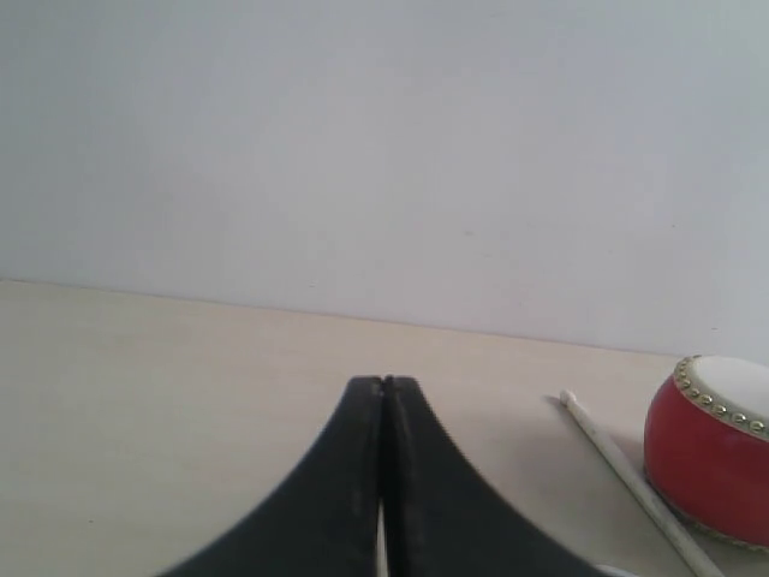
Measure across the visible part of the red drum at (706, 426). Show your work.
Actual span ≈ 12.3 cm
Opposite edges: (706, 357), (706, 529)
Span in the image = 529 − 357 = 172 px
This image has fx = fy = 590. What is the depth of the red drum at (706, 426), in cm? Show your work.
Depth = focal length × actual span / span in the image = 590 × 12.3 / 172 = 42.2 cm
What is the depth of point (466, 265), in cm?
69.9
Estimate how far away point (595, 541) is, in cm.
41.7
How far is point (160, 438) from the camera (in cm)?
45.4
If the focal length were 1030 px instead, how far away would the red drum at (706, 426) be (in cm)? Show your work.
Depth = focal length × actual span / span in the image = 1030 × 12.3 / 172 = 73.7 cm
